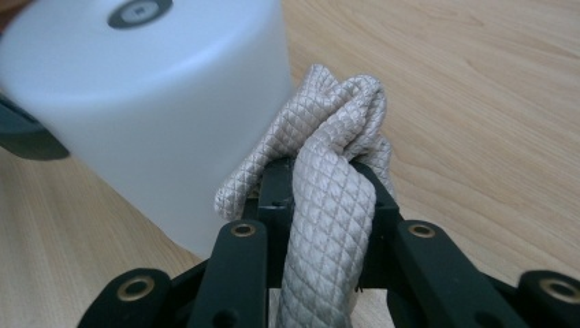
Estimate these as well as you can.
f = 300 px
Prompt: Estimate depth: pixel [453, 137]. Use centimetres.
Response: Around 19.0 cm.

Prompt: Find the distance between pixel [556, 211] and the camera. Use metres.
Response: Around 0.156 m.

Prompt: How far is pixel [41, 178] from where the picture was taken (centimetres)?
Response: Around 21.5 cm.

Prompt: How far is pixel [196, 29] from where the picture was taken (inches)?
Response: Around 3.1 in.

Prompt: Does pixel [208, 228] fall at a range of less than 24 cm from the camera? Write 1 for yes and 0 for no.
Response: 1

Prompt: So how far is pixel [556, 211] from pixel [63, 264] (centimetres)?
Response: Around 27.7 cm.

